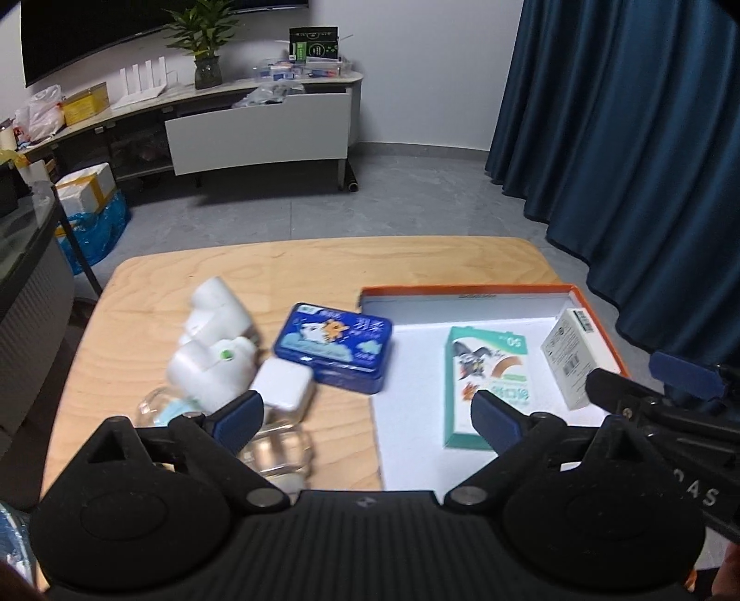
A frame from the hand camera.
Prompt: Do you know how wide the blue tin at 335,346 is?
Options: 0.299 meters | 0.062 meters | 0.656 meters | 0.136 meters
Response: 0.062 meters

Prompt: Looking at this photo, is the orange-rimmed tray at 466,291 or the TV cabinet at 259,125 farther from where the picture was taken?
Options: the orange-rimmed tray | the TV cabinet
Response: the TV cabinet

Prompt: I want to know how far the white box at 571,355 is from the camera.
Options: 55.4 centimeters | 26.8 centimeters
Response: 26.8 centimeters

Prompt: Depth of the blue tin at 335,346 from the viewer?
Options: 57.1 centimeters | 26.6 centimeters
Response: 26.6 centimeters

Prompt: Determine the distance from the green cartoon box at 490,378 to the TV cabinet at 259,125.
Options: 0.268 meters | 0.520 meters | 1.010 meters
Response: 1.010 meters

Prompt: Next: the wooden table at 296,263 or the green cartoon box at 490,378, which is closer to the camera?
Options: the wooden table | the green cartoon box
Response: the green cartoon box

